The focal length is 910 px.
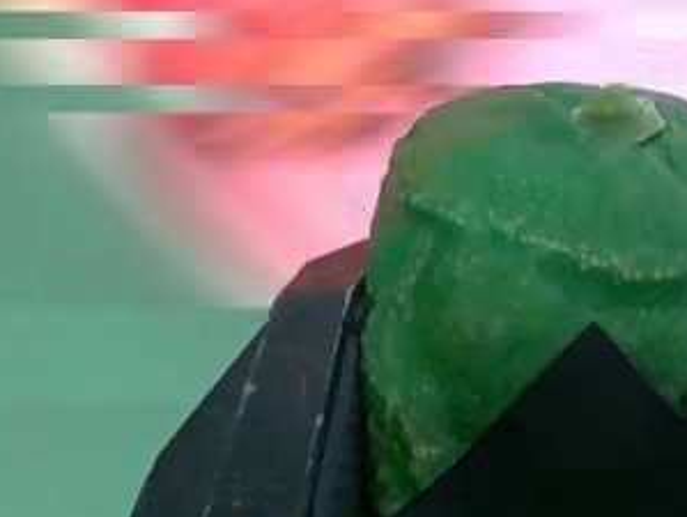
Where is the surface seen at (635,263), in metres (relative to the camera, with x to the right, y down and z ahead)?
(0.021, 0.000, 0.064)

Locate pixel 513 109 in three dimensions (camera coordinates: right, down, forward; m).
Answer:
(0.014, -0.013, 0.076)

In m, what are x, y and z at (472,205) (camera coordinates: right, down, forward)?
(0.010, -0.004, 0.068)

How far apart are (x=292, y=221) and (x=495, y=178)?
13.6 centimetres

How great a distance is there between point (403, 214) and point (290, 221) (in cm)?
13.1

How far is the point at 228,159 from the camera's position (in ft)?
0.703

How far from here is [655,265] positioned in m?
0.064

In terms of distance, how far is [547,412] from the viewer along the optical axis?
6.3 cm

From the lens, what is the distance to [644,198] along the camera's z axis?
0.219 feet

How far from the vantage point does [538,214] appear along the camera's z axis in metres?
0.066

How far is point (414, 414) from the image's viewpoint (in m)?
0.067

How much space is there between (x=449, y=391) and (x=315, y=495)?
1.2 cm

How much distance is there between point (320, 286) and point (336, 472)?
0.017 metres

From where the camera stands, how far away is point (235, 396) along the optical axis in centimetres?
6.6

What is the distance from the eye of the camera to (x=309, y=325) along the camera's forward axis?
0.071 m

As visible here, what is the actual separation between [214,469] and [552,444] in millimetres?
23

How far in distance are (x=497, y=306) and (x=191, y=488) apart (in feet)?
0.079

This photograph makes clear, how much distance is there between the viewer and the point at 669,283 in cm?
6.4
